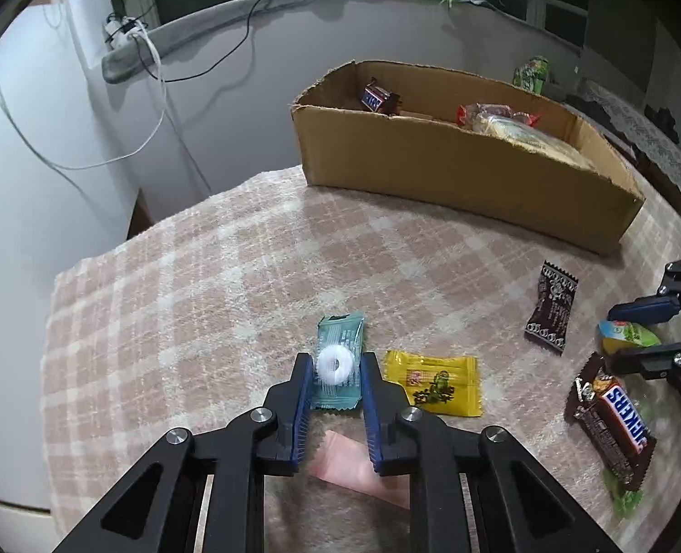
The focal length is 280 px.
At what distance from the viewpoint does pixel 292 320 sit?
13.9 centimetres

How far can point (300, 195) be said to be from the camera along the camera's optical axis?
0.637ft

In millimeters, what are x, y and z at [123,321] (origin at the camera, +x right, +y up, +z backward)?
(-145, -28, -144)

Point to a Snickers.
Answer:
[378,98]

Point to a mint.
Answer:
(337, 365)

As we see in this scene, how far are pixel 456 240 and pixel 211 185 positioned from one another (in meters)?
0.60

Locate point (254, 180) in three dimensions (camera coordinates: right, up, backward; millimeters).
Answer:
(-70, 80, -213)

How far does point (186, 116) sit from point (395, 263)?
55.4cm

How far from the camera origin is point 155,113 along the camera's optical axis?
15.78 inches

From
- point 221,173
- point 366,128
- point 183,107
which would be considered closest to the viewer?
point 366,128

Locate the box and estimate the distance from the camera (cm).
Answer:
[455, 187], 16.0 cm

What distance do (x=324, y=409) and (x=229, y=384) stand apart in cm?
4.8

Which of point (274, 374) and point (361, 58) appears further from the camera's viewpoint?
point (361, 58)

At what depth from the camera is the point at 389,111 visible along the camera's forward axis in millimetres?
220

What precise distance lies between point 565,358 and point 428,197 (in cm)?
13.3

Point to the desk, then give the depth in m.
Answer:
(205, 269), 0.163 m

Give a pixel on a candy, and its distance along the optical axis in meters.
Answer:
[433, 383], 0.107 meters

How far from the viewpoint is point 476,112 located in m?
0.20

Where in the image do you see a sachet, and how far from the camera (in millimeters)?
(552, 312), 120 millimeters

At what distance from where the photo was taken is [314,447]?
103mm

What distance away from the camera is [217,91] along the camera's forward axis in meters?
0.43

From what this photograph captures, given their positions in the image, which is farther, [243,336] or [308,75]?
[308,75]

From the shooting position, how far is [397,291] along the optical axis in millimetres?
145
